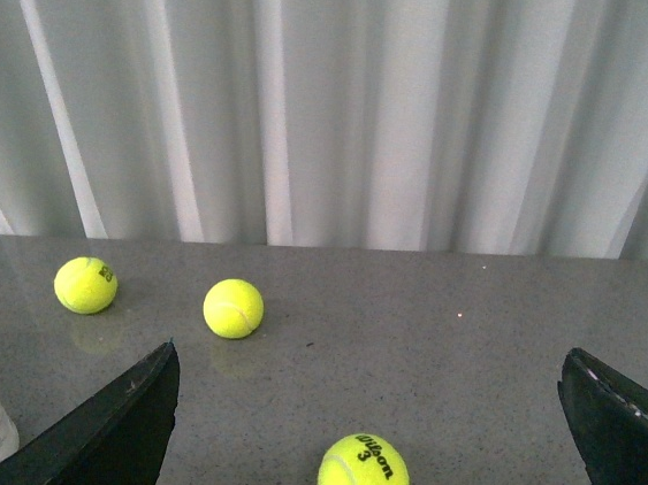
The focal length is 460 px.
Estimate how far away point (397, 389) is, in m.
0.466
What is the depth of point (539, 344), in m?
0.532
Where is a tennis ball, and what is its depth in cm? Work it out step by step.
Position in the image: (364, 477)
Endpoints: (318, 479), (408, 479)
Size in the image = 408 - 318 = 90 px
Physical size: about 6.5 cm
Distance = focal length * physical size / size in the image = 460 * 6.5 / 90 = 33.2 cm
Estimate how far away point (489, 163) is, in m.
0.659
